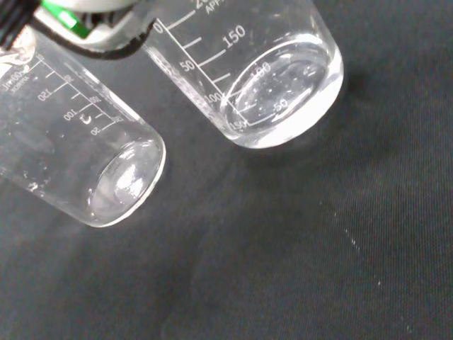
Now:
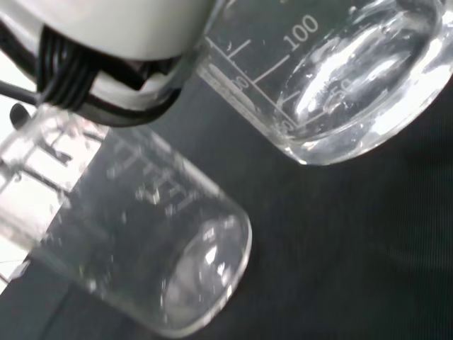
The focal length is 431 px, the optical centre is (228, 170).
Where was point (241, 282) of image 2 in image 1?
[155, 188]
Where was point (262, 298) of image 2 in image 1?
[169, 199]
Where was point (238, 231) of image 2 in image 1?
[154, 150]
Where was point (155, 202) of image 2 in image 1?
[85, 123]
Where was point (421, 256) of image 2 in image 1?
[275, 168]
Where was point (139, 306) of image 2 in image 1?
[71, 205]
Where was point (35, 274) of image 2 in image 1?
out of view
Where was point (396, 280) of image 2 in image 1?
[258, 184]
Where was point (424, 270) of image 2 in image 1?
[275, 177]
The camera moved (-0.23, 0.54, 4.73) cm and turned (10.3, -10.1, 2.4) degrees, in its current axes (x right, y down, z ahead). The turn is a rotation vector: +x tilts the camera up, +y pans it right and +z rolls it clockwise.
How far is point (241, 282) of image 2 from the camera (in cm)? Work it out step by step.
Match in image 1: (155, 188)
Lens distortion: small
With the camera's turn undone = (155, 188) rotated by (-10.3, 10.1, -2.4) degrees = (233, 268)
Disparity in y = 268 - 282 = -14 px
Pixels from centre = 268 - 170 = 98 px
Depth = (focal length * move down - pixels from centre * move ahead) / disparity = (431 * 0.54 - 98 * 4.73) / (-14) = (232.74 - 463.54) / (-14) = -230.8 / (-14) = 16.5 cm
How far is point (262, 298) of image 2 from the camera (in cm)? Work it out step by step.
Match in image 1: (169, 199)
Lens distortion: small
With the camera's turn undone = (169, 199) rotated by (-10.3, 10.1, -2.4) degrees = (248, 279)
Disparity in y = 279 - 298 = -19 px
Pixels from centre = 279 - 170 = 109 px
Depth = (focal length * move down - pixels from centre * move ahead) / disparity = (431 * 0.54 - 109 * 4.73) / (-19) = (232.74 - 515.57) / (-19) = -282.83 / (-19) = 14.9 cm
